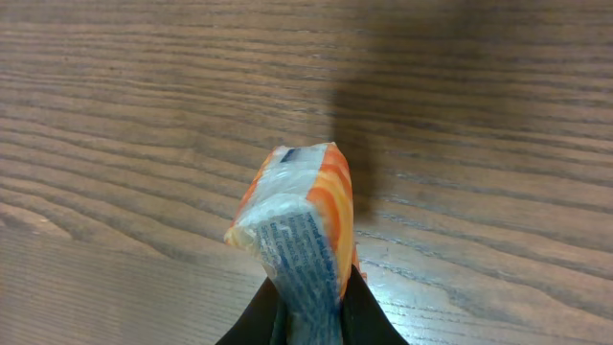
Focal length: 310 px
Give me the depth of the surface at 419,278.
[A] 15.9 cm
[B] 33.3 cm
A
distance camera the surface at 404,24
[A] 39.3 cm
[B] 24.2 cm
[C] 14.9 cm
C
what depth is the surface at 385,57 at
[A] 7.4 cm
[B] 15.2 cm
B
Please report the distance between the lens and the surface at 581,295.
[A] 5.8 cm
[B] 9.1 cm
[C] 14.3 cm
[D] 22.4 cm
C
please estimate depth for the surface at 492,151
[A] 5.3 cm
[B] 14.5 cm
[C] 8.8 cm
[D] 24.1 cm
B
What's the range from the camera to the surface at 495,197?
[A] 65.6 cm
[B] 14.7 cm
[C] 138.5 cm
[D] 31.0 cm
B
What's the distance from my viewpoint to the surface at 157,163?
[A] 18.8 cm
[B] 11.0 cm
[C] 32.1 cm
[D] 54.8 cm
A
